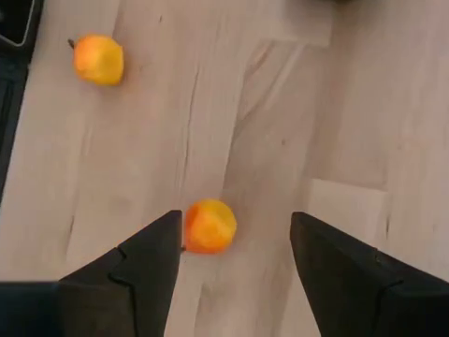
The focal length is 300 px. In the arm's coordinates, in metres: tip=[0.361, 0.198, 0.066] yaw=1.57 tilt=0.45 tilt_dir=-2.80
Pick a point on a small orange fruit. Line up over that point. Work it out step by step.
Small orange fruit: at (209, 226)
Where the gripper would land: (251, 208)
Error right in the image ≈ -0.020 m
Error up in the image ≈ -0.008 m
Image right, in the arm's axes = (cos(yaw), sin(yaw)) = (cos(1.57), sin(1.57)) = (0.001, 1.000)
Image up, in the arm's axes = (-sin(yaw), cos(yaw)) = (-1.000, 0.001)
Move = error right · image right + error up · image up = -0.020 · (0.001, 1.000) + (-0.008) · (-1.000, 0.001) = (0.008, -0.020) m
Target = tip + move = (0.361, 0.198) + (0.008, -0.020) = (0.369, 0.178) m
Length of the move = √(0.008² + (-0.020)²) = 0.022 m
Lined up before moving (within 0.02 m)? 0.022 ≥ 0.02, so no
